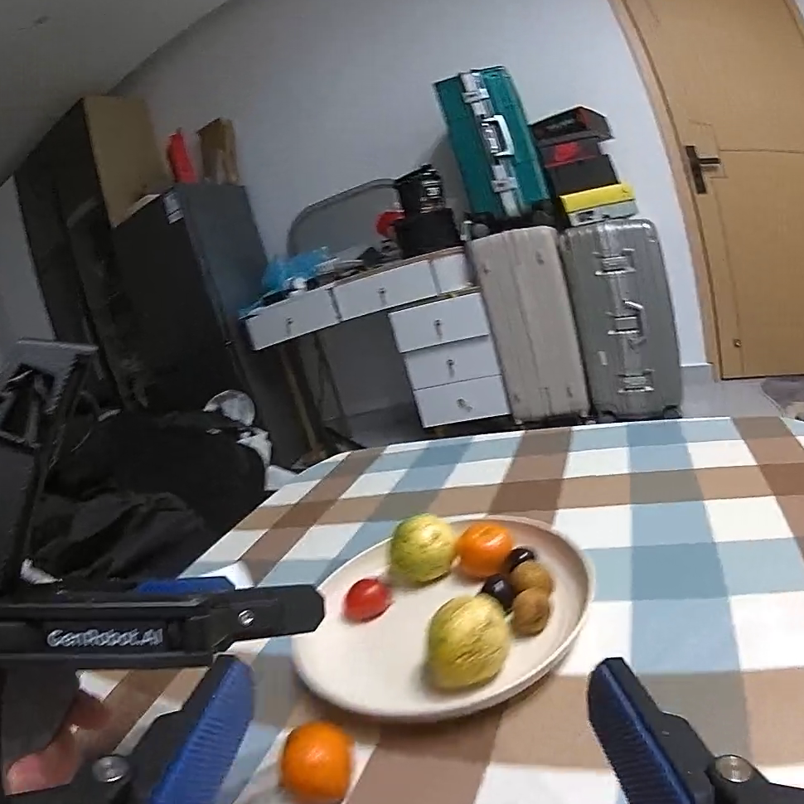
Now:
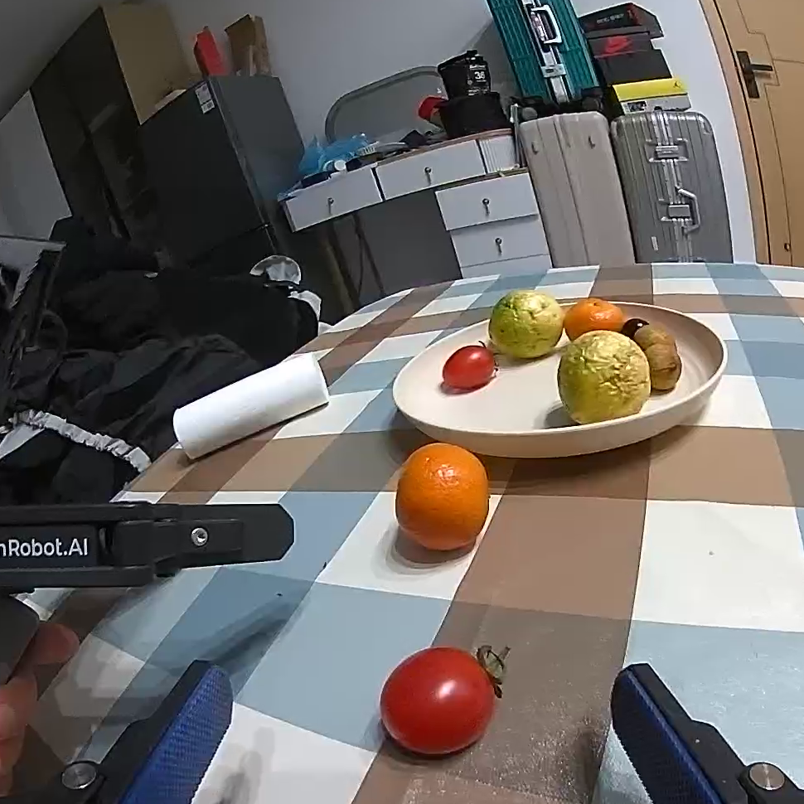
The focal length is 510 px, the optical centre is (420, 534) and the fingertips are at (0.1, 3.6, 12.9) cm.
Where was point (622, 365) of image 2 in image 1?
[475, 642]
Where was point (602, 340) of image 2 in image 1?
[459, 617]
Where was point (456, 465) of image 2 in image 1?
[322, 747]
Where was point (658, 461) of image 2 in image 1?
[509, 720]
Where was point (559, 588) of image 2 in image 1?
out of view
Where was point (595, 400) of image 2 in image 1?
[450, 674]
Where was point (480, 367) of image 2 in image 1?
[376, 600]
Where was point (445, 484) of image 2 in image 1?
[312, 765]
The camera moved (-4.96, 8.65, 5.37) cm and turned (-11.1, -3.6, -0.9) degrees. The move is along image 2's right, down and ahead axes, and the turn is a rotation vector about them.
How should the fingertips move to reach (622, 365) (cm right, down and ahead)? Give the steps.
Match in image 1: (475, 642)
Lens distortion: too large to triangulate
Depth ≈ 22.3 cm
Right of the camera ≈ 9.8 cm
Down from the camera ≈ -8.1 cm
From the fingertips = (right, down, depth) − fingertips = (9.8, -8.1, 22.3) − (0.1, 3.6, 12.9) = (9.7, -11.7, 9.4) cm
Is that point where the fingertips would close? no
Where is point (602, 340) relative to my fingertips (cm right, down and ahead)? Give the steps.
Match in image 1: (459, 617)
Lens distortion: too large to triangulate
Depth ≈ 22.7 cm
Right of the camera ≈ 8.9 cm
Down from the camera ≈ -9.6 cm
From the fingertips = (right, down, depth) − fingertips = (8.9, -9.6, 22.7) − (0.1, 3.6, 12.9) = (8.8, -13.2, 9.8) cm
Is that point where the fingertips would close? no
